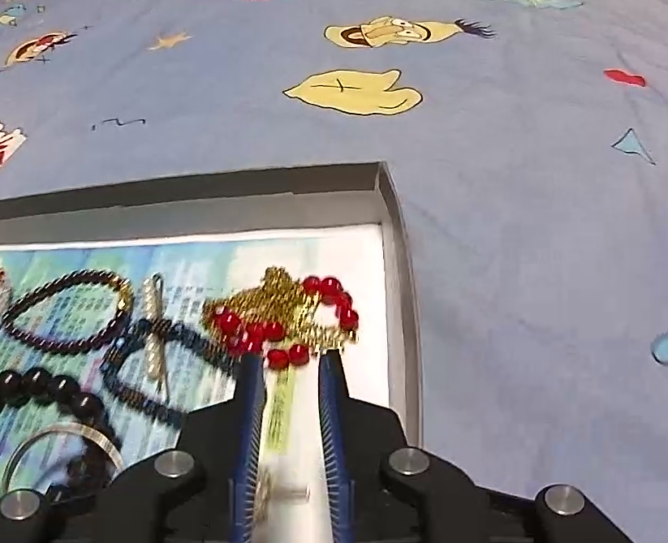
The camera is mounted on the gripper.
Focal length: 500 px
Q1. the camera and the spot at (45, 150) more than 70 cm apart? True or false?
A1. False.

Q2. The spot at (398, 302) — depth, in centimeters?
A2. Roughly 18.5 cm.

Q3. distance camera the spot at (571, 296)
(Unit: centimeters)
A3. I'd estimate 19.6 cm.

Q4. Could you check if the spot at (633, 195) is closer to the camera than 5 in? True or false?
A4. False.

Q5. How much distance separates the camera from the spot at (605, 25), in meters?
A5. Looks like 0.434 m.

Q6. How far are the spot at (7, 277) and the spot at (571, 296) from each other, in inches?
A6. That's roughly 11.3 in.

